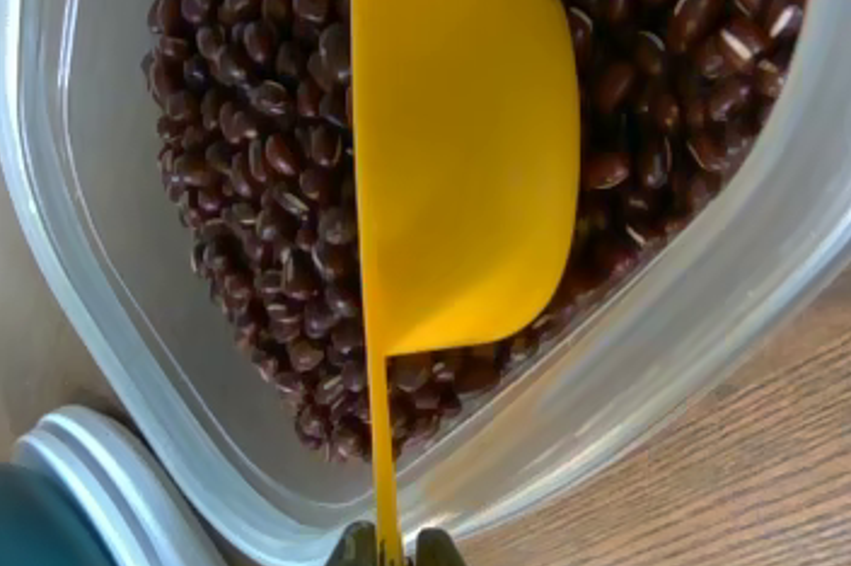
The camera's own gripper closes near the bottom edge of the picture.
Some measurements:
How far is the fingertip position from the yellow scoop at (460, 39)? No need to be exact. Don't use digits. Sixty-five millimetres
